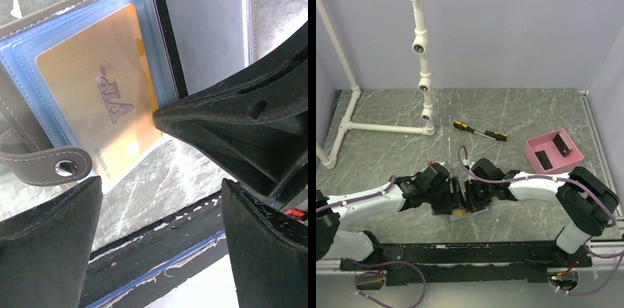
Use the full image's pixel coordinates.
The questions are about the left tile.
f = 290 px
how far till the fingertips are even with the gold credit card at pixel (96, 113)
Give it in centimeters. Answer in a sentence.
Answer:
The along-axis distance from the fingertips to the gold credit card at pixel (96, 113) works out to 2.3 cm.
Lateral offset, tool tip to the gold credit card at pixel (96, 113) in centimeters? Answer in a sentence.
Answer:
Relative to the jaws, the side-to-side position of the gold credit card at pixel (96, 113) is 3.2 cm left.
